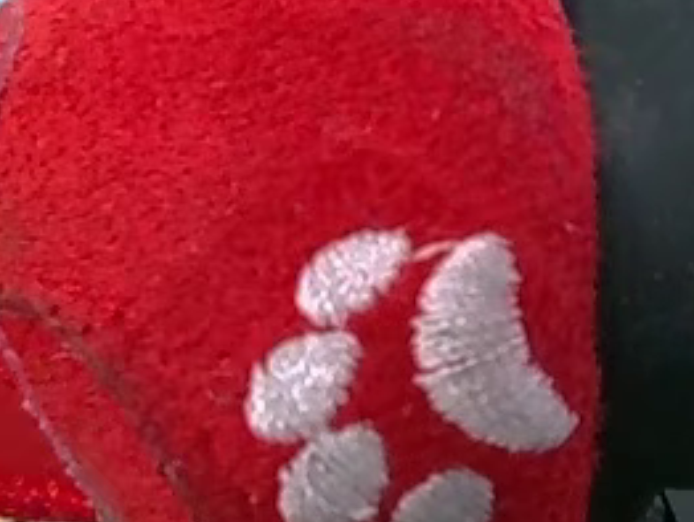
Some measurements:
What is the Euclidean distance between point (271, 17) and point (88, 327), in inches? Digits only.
0.7
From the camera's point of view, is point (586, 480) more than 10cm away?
no
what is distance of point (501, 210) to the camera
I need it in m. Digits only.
0.053
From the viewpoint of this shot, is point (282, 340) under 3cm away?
no
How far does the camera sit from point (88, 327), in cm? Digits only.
5.3
